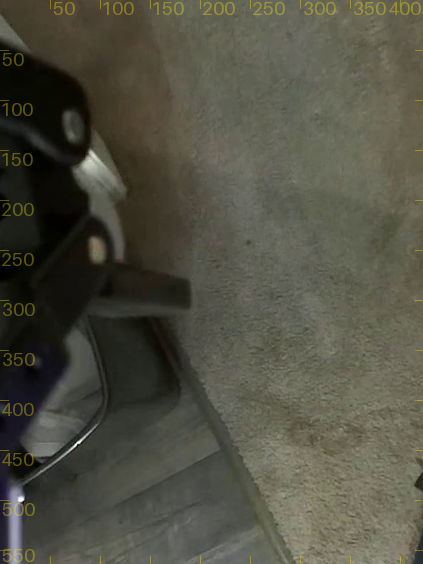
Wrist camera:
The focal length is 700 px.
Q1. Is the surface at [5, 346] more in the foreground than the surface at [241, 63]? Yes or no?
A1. yes

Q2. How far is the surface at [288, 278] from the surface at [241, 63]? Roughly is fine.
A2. 0.4m

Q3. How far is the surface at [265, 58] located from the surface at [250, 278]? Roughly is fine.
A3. 0.4m

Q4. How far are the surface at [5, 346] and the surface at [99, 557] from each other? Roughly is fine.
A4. 1.3m

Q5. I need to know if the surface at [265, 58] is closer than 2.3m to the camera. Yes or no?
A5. yes

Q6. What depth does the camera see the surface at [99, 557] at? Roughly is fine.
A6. 1.3m

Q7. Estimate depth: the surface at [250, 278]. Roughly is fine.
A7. 1.3m

